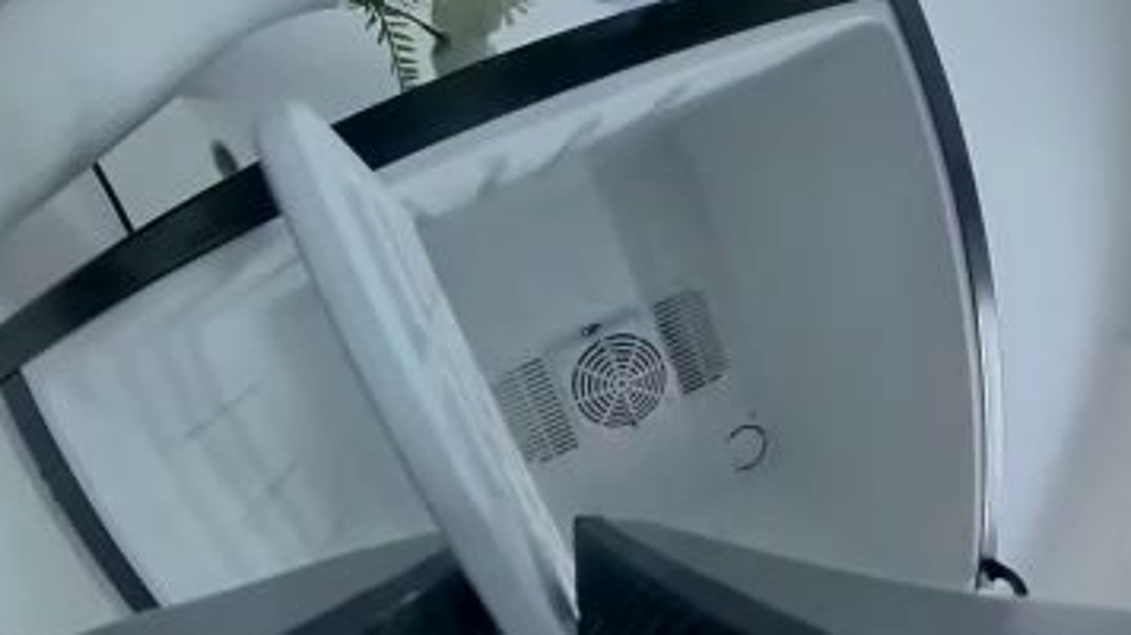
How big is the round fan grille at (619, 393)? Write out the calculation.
Real size ≈ 7.8 cm
Endpoints: (619, 334), (619, 427)
Apparent size = 427 − 334 = 93 px
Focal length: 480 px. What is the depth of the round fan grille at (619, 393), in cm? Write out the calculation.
Distance = focal length × real size ÷ apparent size = 480 × 7.8 ÷ 93 = 40.3 cm
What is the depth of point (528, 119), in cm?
15.3
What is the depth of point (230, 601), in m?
0.066
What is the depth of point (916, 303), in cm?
21.0
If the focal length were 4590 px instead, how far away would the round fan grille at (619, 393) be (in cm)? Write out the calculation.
Distance = focal length × real size ÷ apparent size = 4590 × 7.8 ÷ 93 = 385.0 cm
